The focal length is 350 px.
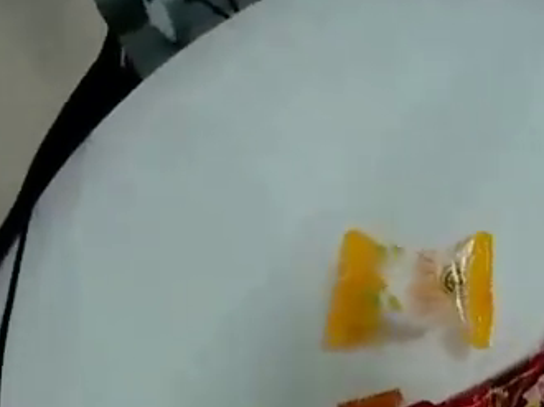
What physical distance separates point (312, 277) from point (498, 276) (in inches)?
3.61

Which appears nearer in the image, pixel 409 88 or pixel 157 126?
pixel 409 88

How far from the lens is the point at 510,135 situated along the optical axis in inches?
6.97

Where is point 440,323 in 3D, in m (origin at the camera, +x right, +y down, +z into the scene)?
(0.068, 0.048, 0.123)

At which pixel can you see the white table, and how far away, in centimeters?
(223, 145), 21.4 centimeters

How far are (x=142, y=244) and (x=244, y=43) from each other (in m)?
0.176

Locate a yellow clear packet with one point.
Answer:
(411, 289)

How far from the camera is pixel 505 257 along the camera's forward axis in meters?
0.143

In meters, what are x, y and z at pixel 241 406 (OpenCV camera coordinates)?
(-0.019, 0.089, 0.140)

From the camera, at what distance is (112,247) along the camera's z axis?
19.9 cm

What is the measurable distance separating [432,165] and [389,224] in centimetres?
4.5

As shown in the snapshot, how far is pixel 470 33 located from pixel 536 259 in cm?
20.1

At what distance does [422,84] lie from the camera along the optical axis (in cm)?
20.9

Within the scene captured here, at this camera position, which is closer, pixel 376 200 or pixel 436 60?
pixel 376 200

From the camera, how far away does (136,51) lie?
0.936m

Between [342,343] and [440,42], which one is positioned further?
[440,42]

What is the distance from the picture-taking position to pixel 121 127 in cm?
25.3

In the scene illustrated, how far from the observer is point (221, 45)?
10.87 inches

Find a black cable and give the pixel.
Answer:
(9,292)

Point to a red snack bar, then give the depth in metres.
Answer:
(510,391), 0.103 metres

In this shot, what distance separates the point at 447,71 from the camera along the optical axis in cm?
21.3
